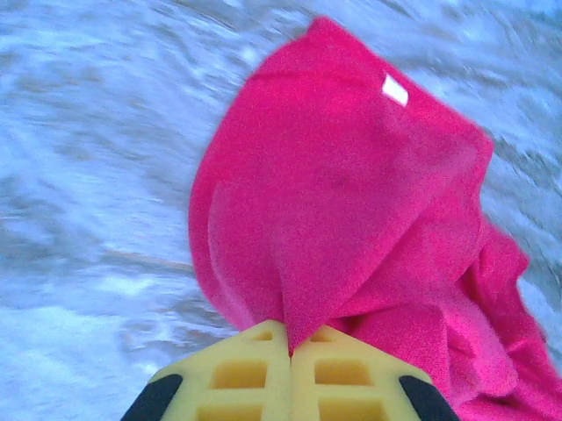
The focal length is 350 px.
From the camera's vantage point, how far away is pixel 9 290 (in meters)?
0.233

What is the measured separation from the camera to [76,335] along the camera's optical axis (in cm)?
23.5

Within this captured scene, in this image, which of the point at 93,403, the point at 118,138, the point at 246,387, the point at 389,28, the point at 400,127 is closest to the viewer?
the point at 246,387

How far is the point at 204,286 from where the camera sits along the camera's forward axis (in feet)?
0.839

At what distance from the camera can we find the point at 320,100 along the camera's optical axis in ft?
1.055

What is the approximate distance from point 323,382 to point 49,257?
24.7 cm

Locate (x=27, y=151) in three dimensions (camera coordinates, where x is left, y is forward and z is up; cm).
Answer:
(19.6, 25.9, 4.6)

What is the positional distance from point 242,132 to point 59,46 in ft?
0.560

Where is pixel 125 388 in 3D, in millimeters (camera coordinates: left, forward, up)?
(110, 234, -122)

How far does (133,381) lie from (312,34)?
1.151 ft

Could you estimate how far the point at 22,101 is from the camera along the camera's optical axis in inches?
10.55

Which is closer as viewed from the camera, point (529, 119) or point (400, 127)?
point (400, 127)

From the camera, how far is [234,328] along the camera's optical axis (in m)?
0.263

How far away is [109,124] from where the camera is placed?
0.280 m

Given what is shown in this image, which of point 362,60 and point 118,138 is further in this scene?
point 362,60

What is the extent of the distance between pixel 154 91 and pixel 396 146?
0.716ft

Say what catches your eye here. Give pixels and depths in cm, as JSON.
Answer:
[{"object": "smooth white tag", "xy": [394, 89], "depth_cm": 34.6}]

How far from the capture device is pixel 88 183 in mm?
264
